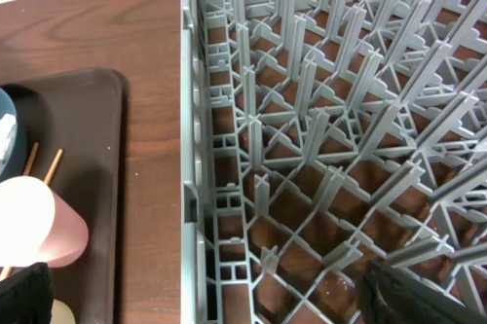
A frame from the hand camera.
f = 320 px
- approach-axis distance from fingertips to the pink cup (centimetres): 13.9
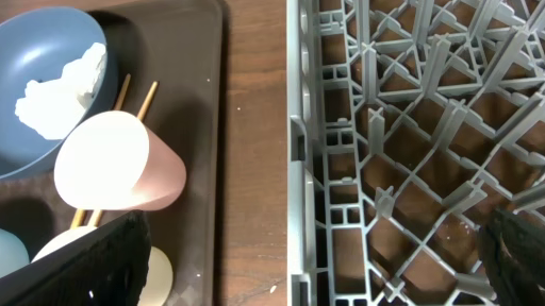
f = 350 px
- approach-axis distance from fingertips to the pink cup (centimetres): 14.0
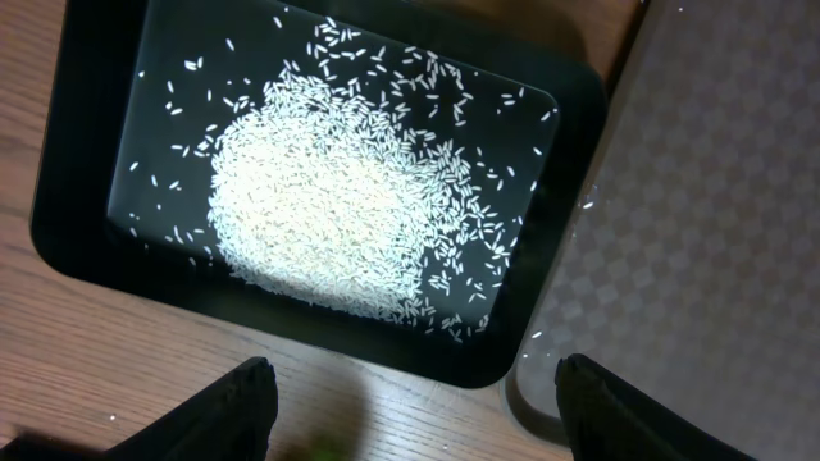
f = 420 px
- approach-axis distance from fingertips to the black tray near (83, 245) (centimetres): 14.1
